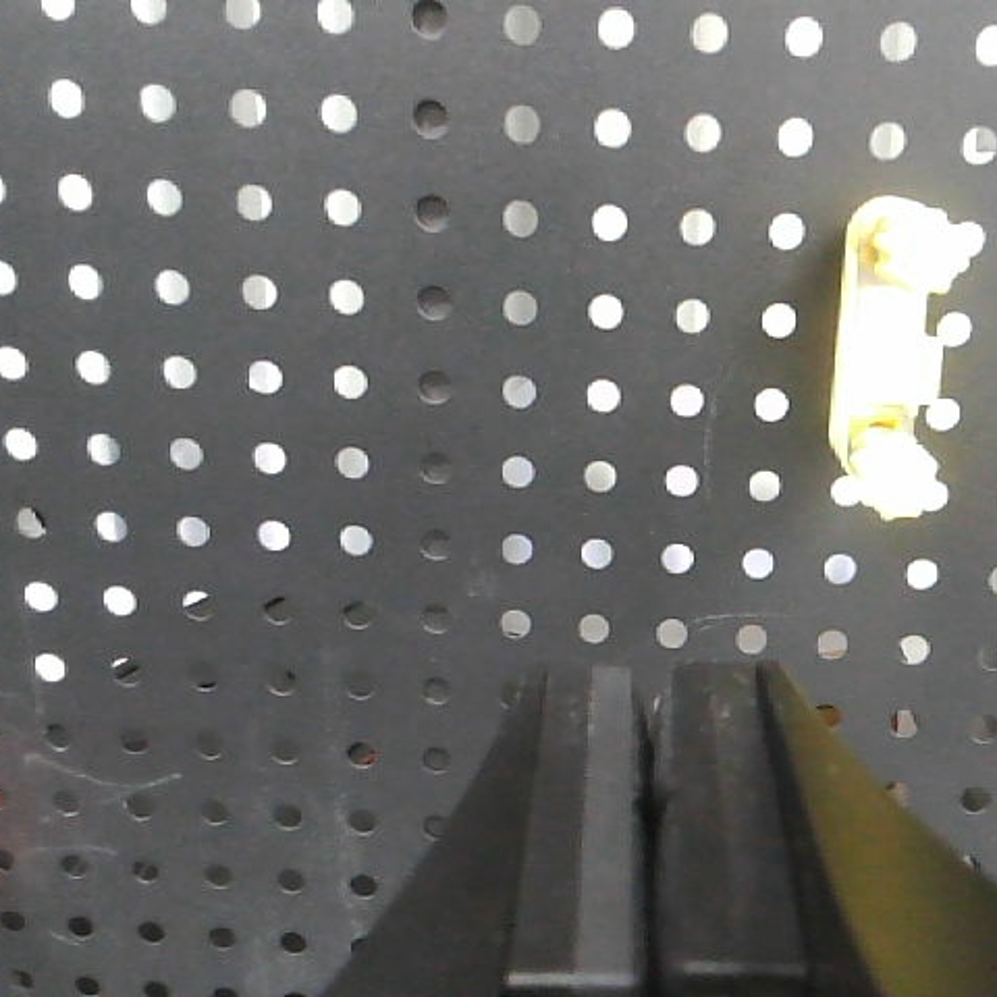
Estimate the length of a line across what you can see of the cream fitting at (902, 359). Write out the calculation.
Real size ~ 1.9 cm
Opposite edges: (833, 350), (942, 365)
Apparent size = sqrt((942 - 833)**2 + (365 - 350)**2) = 110 px
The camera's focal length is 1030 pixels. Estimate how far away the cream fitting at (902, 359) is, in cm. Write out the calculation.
Distance = focal length * real size / apparent size = 1030 * 1.9 / 110 = 17.8 cm
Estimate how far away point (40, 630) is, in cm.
20.4
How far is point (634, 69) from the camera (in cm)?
17.7
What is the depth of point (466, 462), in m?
0.195
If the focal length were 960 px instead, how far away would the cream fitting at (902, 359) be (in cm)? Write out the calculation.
Distance = focal length * real size / apparent size = 960 * 1.9 / 110 = 16.6 cm
